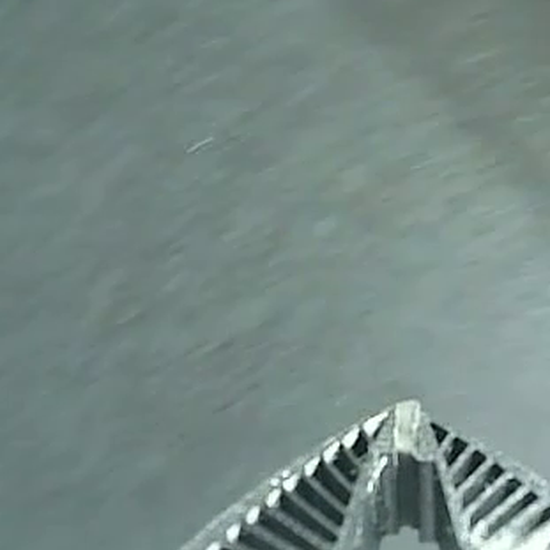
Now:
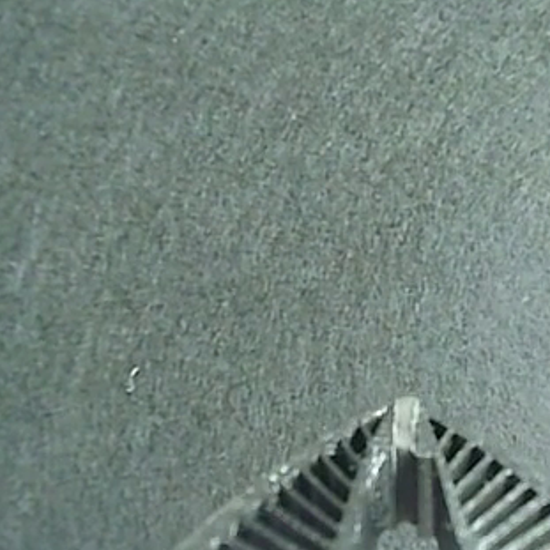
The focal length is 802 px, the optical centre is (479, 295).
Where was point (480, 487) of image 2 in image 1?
on the gripper
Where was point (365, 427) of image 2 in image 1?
on the gripper
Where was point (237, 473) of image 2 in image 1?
out of view
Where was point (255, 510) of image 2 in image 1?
on the gripper
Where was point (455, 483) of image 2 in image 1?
on the gripper
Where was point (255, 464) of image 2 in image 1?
out of view
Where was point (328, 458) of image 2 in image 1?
on the gripper
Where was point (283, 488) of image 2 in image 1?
on the gripper
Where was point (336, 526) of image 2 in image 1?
on the gripper
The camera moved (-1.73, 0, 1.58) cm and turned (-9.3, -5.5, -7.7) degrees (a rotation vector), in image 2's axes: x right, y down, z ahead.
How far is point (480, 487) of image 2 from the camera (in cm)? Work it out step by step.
In image 1: it moves with the camera, so can't triangulate
Estimated depth ≈ 11.0 cm
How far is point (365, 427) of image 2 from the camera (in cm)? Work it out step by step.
In image 1: it moves with the camera, so can't triangulate
Estimated depth ≈ 12.0 cm
